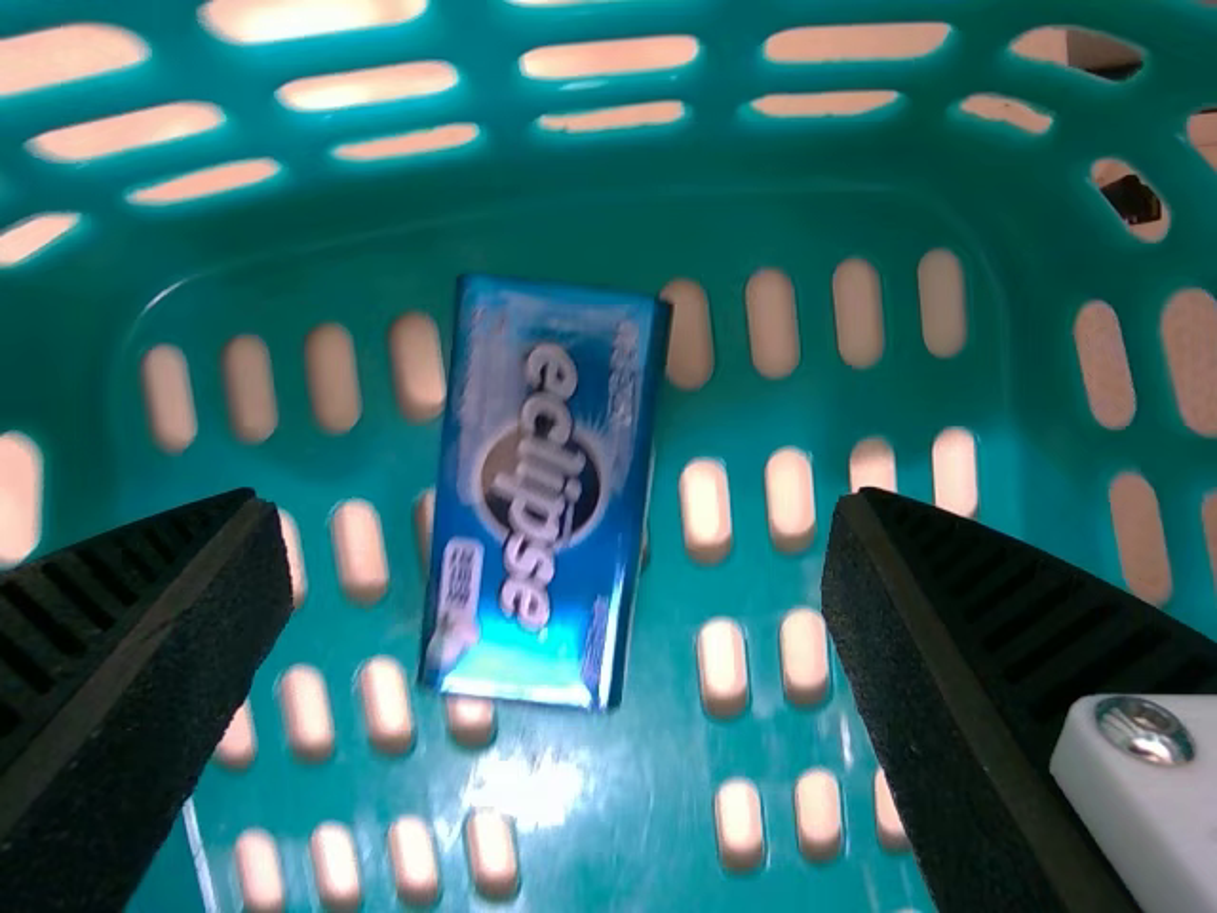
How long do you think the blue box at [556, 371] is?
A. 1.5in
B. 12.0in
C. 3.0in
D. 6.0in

C

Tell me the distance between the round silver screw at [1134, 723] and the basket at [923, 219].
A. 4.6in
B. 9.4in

A

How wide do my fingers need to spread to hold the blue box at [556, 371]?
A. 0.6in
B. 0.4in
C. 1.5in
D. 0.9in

C

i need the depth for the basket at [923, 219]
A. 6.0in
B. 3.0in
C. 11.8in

A

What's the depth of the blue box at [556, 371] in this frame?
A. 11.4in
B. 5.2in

B

